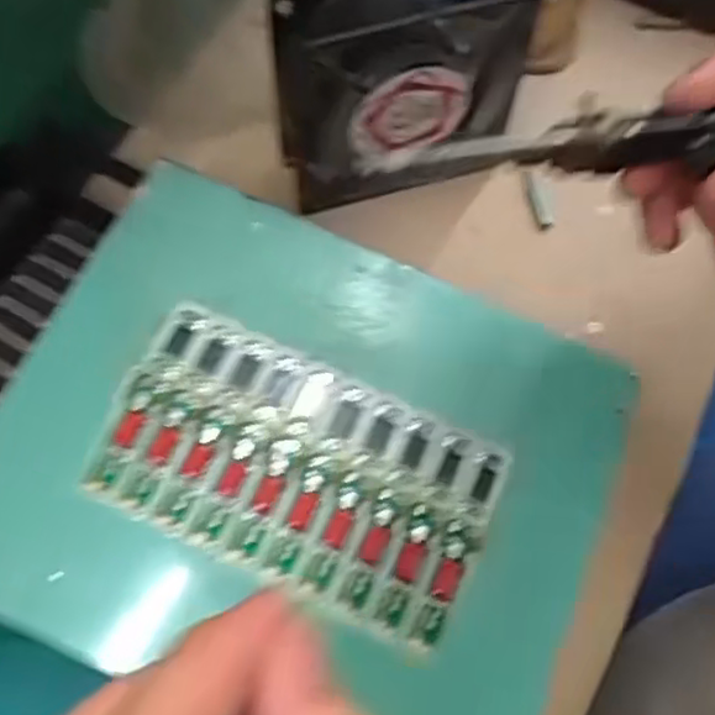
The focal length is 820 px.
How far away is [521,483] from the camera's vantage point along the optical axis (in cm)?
37.1

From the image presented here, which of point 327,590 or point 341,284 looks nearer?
point 327,590

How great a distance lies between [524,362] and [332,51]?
0.17 m

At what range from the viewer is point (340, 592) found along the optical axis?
34.5cm

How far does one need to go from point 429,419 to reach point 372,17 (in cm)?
18.7

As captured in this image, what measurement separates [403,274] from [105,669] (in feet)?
0.71

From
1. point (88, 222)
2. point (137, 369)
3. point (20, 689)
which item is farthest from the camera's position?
point (88, 222)

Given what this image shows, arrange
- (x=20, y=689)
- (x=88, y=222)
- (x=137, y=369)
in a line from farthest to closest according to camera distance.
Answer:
(x=88, y=222)
(x=137, y=369)
(x=20, y=689)

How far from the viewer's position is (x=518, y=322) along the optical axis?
395 mm

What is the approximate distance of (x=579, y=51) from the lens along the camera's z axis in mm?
500

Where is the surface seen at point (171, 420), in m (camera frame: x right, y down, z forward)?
(-0.082, 0.028, 0.358)

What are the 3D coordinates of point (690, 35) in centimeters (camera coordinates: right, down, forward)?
(20.7, -20.1, 52.0)

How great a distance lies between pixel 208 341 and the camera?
14.68 inches

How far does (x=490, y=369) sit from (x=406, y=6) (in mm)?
172

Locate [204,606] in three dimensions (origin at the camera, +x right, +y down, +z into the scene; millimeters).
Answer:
(-63, 102, 335)

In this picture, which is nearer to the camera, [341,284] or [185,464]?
[185,464]

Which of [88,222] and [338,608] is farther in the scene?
[88,222]

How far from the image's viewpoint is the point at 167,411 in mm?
359

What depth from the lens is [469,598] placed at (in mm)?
348

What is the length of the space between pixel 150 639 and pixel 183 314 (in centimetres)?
14.2

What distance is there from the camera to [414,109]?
40.7 centimetres

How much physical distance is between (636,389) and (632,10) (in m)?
0.27

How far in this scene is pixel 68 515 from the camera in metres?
0.34
